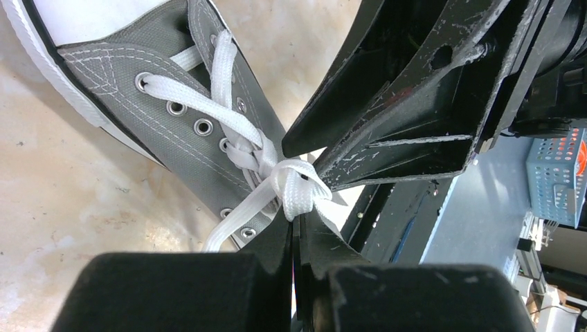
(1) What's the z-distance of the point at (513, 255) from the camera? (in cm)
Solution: 68.5
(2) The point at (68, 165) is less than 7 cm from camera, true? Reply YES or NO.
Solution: NO
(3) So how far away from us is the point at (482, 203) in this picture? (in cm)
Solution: 53.1
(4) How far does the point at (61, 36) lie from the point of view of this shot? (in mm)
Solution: 116
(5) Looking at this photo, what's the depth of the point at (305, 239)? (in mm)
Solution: 93
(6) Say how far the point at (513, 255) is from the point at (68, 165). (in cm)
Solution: 84.0
